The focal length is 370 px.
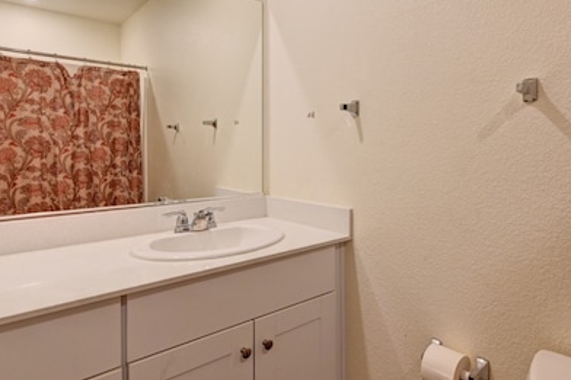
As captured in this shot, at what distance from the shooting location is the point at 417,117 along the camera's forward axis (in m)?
1.12

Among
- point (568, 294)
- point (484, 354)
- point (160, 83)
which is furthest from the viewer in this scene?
point (160, 83)

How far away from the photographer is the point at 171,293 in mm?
1064

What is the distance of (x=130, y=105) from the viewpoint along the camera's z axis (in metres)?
1.57

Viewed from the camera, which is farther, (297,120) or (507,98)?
(297,120)

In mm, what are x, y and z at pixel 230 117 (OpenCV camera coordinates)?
(-240, -350, 1789)

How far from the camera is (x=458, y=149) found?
3.33 ft

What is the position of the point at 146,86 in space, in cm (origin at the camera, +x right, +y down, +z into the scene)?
(-54, -42, 157)

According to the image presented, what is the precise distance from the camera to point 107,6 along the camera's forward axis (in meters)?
1.45

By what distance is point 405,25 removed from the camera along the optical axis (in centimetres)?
113

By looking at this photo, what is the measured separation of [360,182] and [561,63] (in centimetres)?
74

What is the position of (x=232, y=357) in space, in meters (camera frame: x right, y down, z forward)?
(-0.14, 0.48, 1.18)

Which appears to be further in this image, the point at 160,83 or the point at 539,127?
the point at 160,83

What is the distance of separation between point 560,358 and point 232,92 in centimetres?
157

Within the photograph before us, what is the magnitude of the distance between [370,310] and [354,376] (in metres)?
0.28

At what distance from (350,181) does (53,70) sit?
1.12m

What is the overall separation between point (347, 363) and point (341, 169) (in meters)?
0.74

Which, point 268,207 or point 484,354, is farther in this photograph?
point 268,207

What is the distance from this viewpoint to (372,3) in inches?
48.5

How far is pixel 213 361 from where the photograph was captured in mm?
1146

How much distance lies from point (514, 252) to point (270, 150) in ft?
3.91

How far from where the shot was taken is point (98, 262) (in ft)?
3.95

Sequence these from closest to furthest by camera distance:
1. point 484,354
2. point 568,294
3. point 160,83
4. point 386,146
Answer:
1. point 568,294
2. point 484,354
3. point 386,146
4. point 160,83
